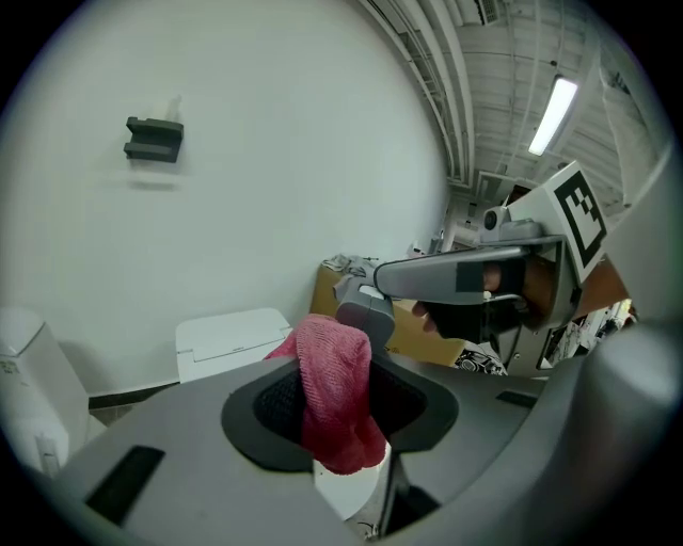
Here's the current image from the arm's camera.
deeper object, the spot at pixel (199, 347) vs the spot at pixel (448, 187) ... spot at pixel (448, 187)
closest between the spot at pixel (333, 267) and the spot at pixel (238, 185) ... spot at pixel (238, 185)
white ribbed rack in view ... False.
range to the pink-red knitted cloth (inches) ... 2.7
